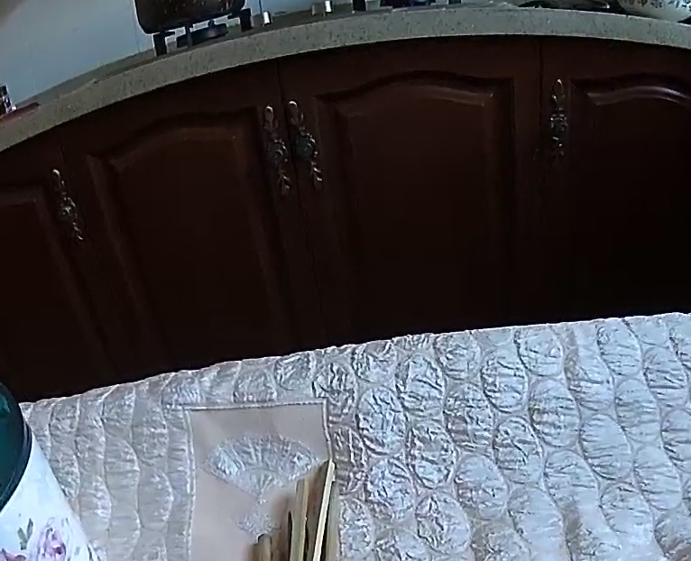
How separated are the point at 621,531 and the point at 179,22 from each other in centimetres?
110.5

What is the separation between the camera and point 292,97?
0.860m

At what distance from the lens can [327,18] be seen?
0.840 meters

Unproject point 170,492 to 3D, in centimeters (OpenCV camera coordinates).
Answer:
(-12.4, 13.7, 35.1)

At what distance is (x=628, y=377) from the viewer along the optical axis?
335 millimetres

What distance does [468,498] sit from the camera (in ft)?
1.020

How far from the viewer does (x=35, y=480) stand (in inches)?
10.41

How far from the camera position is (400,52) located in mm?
822

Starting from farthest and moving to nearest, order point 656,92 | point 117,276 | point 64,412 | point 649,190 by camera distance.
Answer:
1. point 117,276
2. point 649,190
3. point 656,92
4. point 64,412

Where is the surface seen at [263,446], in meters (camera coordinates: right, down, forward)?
(-0.056, 0.108, 0.358)

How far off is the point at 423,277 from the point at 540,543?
742 mm

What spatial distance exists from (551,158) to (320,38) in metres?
0.419

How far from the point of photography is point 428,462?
332 millimetres

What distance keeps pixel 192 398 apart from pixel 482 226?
686mm

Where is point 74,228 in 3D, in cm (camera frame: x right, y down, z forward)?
(-50.6, -12.8, 96.3)

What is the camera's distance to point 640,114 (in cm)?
83.0

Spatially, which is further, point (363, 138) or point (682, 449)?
point (363, 138)

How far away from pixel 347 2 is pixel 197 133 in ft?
2.123

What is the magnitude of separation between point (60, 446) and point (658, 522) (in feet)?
1.409

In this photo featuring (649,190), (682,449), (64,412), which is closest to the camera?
(682,449)

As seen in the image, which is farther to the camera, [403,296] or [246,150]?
[403,296]

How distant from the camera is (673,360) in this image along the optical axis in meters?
0.336
